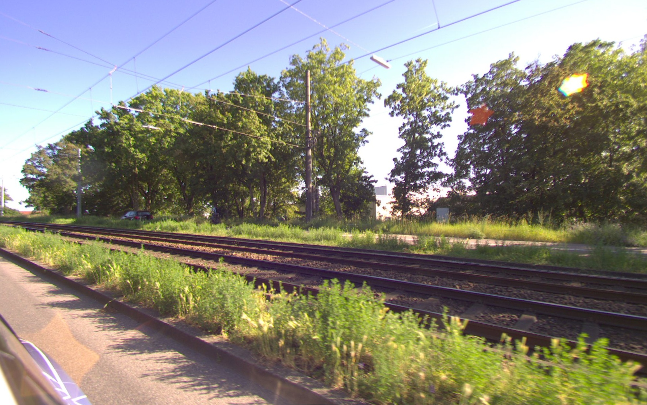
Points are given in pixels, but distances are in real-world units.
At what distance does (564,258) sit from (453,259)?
8.16ft

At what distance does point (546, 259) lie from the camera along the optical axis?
803 cm

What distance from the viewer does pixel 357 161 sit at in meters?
27.8

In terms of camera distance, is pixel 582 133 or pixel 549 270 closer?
pixel 549 270

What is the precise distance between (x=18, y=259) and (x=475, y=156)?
26667 millimetres

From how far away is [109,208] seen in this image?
212ft

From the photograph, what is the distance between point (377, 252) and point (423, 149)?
15475mm

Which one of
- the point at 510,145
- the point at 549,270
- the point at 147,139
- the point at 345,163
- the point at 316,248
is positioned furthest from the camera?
the point at 147,139

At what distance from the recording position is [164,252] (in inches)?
450

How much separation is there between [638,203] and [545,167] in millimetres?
4992

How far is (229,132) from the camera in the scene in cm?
2368

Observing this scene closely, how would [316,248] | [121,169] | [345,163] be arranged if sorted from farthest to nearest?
[121,169]
[345,163]
[316,248]

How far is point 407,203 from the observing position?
2573 cm

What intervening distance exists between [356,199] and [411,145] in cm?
644

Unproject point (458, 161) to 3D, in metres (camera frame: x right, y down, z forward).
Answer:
(11.42, -3.20, 27.50)

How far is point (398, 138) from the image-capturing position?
92.3 feet

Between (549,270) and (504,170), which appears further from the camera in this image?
(504,170)

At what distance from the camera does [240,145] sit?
79.1 ft

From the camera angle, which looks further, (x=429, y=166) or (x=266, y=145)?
(x=429, y=166)

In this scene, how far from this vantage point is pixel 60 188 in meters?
55.1

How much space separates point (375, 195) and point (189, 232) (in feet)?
51.8

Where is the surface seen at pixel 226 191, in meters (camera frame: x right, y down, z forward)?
(-7.84, -0.79, 28.83)

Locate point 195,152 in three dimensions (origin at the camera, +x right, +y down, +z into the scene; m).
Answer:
(-9.65, -3.72, 26.30)
